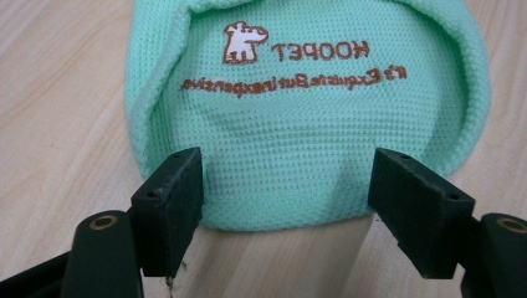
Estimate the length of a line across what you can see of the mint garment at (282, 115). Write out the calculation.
Actual size ≈ 14.3 cm
Edge pixels: (127, 115), (486, 115)
Apparent size = 486 - 127 = 359 px
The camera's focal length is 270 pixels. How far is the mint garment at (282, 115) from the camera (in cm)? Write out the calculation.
Distance from the camera = focal length · actual size / apparent size = 270 · 14.3 / 359 = 10.8 cm
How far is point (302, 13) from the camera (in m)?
0.121
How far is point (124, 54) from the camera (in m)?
0.125
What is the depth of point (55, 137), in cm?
11.6
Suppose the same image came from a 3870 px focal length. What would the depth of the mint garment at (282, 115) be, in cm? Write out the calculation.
Distance from the camera = focal length · actual size / apparent size = 3870 · 14.3 / 359 = 154.2 cm
